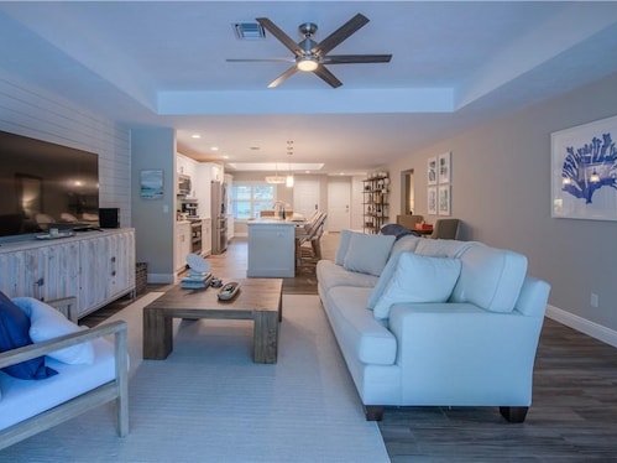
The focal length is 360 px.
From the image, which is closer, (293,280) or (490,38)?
(490,38)

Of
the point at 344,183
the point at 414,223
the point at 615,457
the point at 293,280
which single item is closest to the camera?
the point at 615,457

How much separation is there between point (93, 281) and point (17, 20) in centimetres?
234

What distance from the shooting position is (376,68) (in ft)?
12.6

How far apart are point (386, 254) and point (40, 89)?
386 centimetres

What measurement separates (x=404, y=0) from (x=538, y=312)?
7.17 ft

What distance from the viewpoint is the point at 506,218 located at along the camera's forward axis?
490cm

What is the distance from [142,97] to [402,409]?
397cm

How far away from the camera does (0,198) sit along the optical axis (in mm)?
2598

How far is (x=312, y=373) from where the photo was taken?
8.52 feet

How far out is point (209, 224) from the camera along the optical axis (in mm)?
8503

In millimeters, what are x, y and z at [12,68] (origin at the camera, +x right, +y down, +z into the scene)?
(-2552, -1404, 2860)

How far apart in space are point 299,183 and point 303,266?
7.06 m

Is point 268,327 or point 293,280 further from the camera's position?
point 293,280

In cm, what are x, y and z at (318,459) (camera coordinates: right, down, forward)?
(4, 108, 171)

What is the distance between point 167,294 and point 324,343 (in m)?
1.44

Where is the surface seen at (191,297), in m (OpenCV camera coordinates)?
(-1.00, 0.56, 2.95)

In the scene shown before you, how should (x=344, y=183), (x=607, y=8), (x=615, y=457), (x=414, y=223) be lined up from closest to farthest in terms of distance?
(x=615, y=457) < (x=607, y=8) < (x=414, y=223) < (x=344, y=183)

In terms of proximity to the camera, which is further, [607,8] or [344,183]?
[344,183]

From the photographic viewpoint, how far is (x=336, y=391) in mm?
2350

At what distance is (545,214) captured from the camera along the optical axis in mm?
4196

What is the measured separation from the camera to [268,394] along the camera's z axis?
89.8 inches

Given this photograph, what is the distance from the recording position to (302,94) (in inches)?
175
